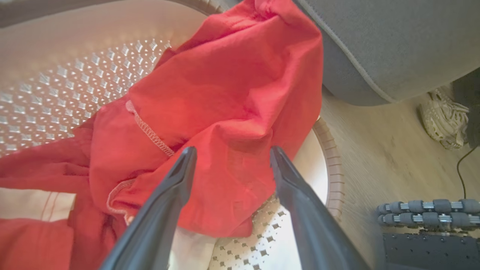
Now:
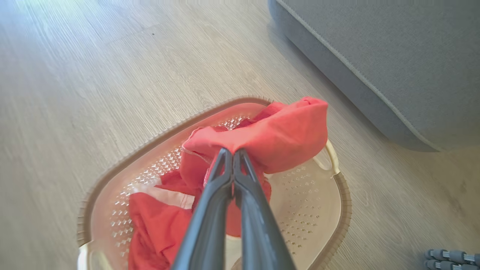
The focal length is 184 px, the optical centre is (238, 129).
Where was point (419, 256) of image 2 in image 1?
[371, 212]
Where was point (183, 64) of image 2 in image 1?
out of view
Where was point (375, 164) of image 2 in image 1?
hidden
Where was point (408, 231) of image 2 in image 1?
[359, 188]
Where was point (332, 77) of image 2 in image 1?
hidden
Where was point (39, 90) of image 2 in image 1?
out of view
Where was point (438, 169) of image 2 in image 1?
[374, 127]
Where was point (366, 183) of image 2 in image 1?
hidden
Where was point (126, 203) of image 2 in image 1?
out of view
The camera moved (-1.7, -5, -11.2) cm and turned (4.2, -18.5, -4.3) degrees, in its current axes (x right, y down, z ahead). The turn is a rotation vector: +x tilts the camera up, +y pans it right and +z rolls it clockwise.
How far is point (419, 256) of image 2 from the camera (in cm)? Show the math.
In image 1: (371, 212)
Lens distortion: too large to triangulate
Depth ≈ 38.1 cm
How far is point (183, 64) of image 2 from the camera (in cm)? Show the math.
In image 1: out of view, so can't triangulate
Depth ≈ 46.1 cm
